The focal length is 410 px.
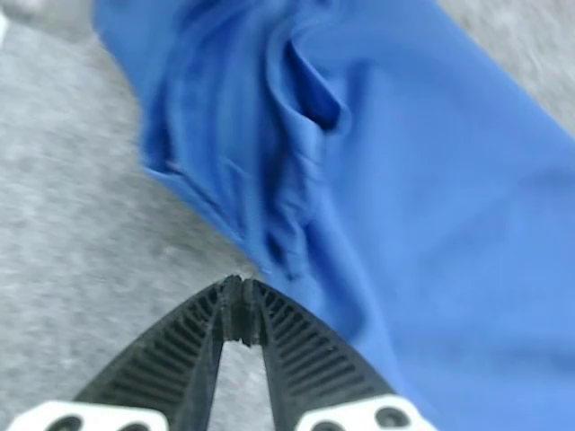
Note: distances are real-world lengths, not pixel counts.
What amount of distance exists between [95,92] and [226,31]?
0.221 feet

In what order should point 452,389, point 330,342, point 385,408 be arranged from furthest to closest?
point 452,389, point 330,342, point 385,408

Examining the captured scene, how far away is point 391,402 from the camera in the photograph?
7.6cm

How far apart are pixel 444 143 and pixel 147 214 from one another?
0.432ft

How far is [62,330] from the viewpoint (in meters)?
0.17

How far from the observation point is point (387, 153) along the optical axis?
0.17 m

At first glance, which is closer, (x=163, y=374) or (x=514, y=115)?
(x=163, y=374)

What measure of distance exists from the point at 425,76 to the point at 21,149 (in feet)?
0.59

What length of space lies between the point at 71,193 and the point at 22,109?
0.05 m

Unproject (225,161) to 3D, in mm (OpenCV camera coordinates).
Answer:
(-21, -19, 151)

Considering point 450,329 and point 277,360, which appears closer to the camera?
point 277,360

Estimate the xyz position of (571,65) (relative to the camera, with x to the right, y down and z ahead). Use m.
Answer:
(0.146, -0.074, 0.204)

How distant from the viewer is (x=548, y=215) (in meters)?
0.18

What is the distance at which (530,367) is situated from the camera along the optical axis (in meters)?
0.17

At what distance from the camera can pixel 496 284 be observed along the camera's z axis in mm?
173

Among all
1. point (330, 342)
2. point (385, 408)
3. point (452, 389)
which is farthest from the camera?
point (452, 389)

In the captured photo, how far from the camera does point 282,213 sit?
153 millimetres

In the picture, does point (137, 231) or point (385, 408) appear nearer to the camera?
point (385, 408)

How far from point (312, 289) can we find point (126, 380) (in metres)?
0.08

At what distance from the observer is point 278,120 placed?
0.16 m

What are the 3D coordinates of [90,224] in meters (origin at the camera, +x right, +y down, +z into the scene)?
(-0.081, 0.006, 0.174)

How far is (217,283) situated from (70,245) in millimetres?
84

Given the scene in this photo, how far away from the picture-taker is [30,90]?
0.610ft
